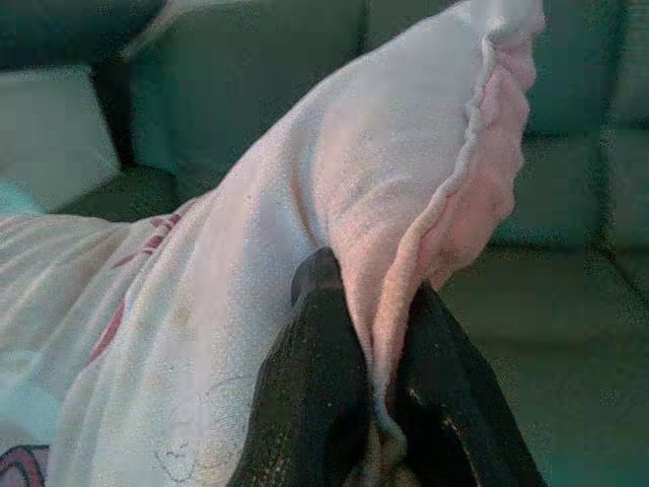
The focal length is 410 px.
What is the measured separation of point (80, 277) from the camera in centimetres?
18.0

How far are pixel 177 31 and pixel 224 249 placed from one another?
92.7 centimetres

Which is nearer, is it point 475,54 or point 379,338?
point 379,338

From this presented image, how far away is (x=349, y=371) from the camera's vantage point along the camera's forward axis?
60mm

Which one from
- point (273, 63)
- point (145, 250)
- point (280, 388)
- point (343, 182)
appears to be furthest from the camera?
point (273, 63)

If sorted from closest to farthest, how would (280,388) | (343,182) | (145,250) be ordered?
(280,388)
(343,182)
(145,250)

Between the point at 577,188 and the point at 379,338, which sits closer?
the point at 379,338

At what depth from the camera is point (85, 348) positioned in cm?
14.5

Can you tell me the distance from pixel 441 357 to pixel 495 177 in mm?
66

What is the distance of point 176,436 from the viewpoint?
87 mm

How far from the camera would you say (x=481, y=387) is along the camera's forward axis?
6.1 cm

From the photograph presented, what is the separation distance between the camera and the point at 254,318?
9.2 centimetres

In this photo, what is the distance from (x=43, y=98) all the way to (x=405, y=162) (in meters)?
1.012

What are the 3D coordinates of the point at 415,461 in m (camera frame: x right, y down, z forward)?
(0.014, 0.034, 0.064)

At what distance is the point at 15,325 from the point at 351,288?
0.152 meters

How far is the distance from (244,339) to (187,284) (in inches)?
1.75

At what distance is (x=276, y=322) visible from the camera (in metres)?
0.093

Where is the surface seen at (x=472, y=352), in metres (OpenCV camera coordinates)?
(0.023, 0.018, 0.065)

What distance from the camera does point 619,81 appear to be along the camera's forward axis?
2.681ft

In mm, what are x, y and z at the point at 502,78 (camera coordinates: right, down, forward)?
(56, -51, 128)

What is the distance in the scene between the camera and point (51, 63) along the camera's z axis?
0.866 m

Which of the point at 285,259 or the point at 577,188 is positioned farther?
the point at 577,188
